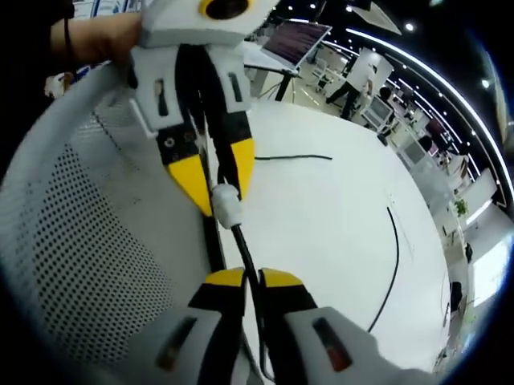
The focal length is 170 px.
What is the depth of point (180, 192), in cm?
27.0
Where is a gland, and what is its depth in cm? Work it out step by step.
Pixel: (226, 204)
Opposite edges: (222, 184), (231, 227)
Apparent span = sqrt((231 - 222)^2 + (227 - 184)^2) = 44 px
Actual span ≈ 3.0 cm
Distance from the camera = focal length * actual span / apparent span = 170 * 3.0 / 44 = 11.6 cm
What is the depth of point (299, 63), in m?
0.465
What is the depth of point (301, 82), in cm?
410.5
